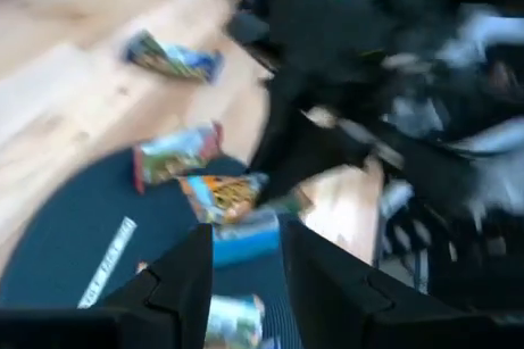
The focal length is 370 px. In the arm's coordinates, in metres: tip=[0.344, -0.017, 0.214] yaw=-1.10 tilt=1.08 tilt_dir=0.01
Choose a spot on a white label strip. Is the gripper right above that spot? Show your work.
White label strip: pixel (119, 241)
Spot straight below the gripper: (32, 335)
Gap right in the picture ≈ 0.051 m
Gap up in the picture ≈ 0.080 m
Picture right, in the arm's axes = (cos(yaw), sin(yaw)) = (cos(-1.10), sin(-1.10)) = (0.454, -0.891)
Picture up, in the arm's axes = (-sin(yaw), cos(yaw)) = (0.891, 0.454)
Move = gap right * picture right + gap up * picture up = 0.051 * (0.454, -0.891) + 0.080 * (0.891, 0.454) = (0.094, -0.009) m
New position = tip + move = (0.344, -0.017) + (0.094, -0.009) = (0.438, -0.026) m
Distance to move = sqrt(0.094^2 + (-0.009)^2) = 0.094 m
Lined up (within 0.02 m)? 0.094 >= 0.02, so no
